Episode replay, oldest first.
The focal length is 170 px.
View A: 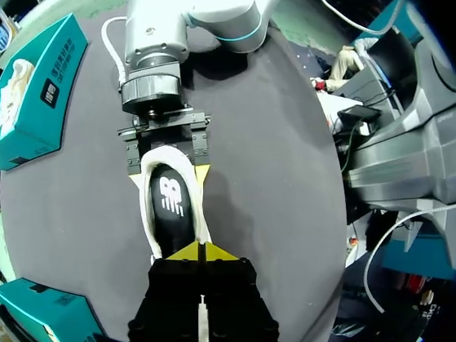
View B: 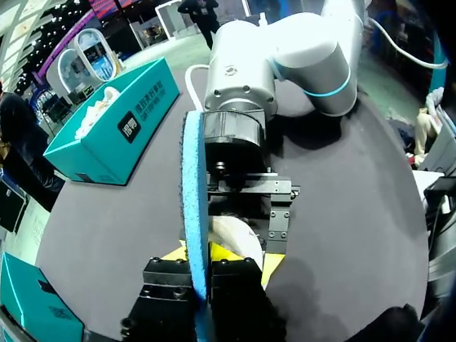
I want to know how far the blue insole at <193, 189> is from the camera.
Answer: 6.9 cm
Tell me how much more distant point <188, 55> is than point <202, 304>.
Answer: 332.6 cm
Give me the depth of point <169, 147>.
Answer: 36.3 cm
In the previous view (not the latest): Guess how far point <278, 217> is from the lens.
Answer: 30.7 cm
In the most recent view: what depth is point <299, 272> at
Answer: 17.8 cm
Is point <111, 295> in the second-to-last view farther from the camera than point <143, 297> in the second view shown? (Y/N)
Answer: Y
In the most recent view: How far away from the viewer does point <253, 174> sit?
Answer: 16.8 cm
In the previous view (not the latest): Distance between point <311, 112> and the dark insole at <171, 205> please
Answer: 36.9 cm
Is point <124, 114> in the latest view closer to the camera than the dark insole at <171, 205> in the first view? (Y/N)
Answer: N
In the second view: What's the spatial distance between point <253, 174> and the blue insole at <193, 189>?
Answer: 10.7 cm
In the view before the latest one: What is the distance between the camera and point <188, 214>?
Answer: 23.7 cm
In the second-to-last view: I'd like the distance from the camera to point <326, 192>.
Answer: 34.0 cm
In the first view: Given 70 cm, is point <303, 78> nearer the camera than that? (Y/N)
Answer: Y
